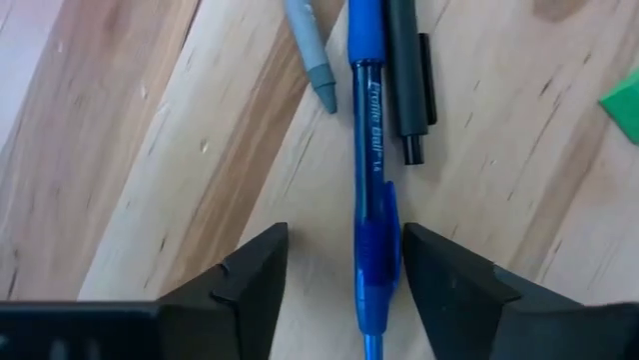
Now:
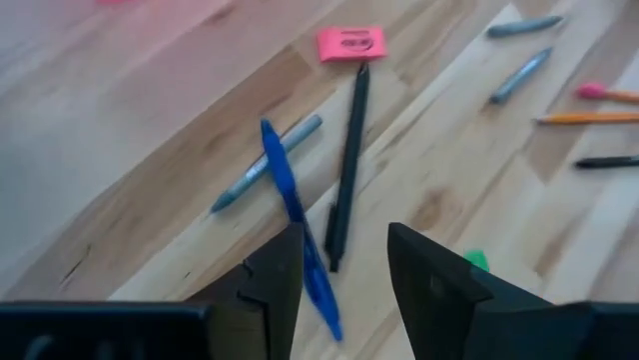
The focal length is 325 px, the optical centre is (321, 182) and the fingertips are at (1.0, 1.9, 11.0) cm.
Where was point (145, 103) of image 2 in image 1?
out of view
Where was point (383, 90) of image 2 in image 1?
out of view
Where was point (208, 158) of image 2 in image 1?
[114, 49]
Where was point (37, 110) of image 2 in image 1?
out of view
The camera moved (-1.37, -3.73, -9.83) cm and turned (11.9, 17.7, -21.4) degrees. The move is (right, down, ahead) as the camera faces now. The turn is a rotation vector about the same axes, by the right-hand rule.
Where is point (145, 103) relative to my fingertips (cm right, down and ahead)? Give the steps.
Same point in image 1: out of view, so can't triangulate
Estimated depth ≈ 18.7 cm
Right of the camera ≈ -10.3 cm
Down from the camera ≈ -4.6 cm
Offset = (right, down, depth) - fingertips = (-10.3, -4.6, 18.7) - (1.0, 1.9, 11.0) = (-11.3, -6.5, 7.7) cm
Between the fingers? no
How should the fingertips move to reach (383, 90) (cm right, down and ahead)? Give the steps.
Same point in image 1: out of view, so can't triangulate
Estimated depth ≈ 23.5 cm
Right of the camera = (x - centre x) · depth / focal length = (383 - 321) · 23.5 / 325 = 4.5 cm
Down from the camera = (y - centre y) · depth / focal length = (90 - 182) · 23.5 / 325 = -6.7 cm
Offset = (right, down, depth) - fingertips = (4.5, -6.7, 23.5) - (1.0, 1.9, 11.0) = (3.5, -8.6, 12.5) cm
Between the fingers? no
